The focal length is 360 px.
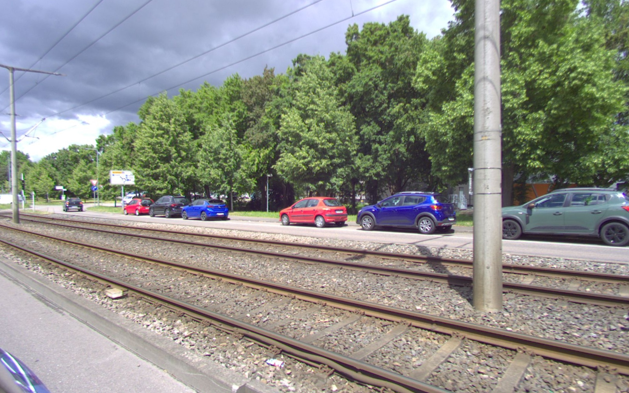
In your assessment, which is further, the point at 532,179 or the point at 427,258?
the point at 532,179

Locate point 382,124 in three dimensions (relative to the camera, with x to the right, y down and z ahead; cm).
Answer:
(505, -520, 2693)

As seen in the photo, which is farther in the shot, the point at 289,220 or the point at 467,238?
the point at 289,220

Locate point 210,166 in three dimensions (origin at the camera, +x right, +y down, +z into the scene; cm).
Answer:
(-814, -229, 2847)

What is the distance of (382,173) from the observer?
26435 mm

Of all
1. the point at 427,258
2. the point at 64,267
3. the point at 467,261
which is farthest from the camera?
the point at 64,267

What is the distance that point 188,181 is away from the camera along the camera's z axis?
37225mm

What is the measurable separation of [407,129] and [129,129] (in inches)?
1911

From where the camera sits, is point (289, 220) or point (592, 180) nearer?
point (289, 220)

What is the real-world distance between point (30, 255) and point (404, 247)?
10.8 meters

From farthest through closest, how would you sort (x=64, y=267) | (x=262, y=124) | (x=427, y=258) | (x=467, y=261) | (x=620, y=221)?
(x=262, y=124) > (x=620, y=221) > (x=64, y=267) > (x=427, y=258) > (x=467, y=261)

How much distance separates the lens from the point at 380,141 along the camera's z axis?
1060 inches

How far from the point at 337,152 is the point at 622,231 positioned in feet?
46.1

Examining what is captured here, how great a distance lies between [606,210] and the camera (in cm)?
999

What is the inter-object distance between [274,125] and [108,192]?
95.4 feet

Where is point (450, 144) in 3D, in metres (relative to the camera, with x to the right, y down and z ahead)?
(5.92, -2.22, 15.85)

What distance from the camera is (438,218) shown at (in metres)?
13.2

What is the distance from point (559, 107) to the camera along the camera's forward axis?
40.8ft

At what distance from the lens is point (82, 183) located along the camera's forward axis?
74.0 meters

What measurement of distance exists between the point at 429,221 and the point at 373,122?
1510 cm

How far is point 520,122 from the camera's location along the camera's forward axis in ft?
44.2

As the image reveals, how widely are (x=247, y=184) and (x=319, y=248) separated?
955 inches

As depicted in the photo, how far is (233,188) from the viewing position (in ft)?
97.0
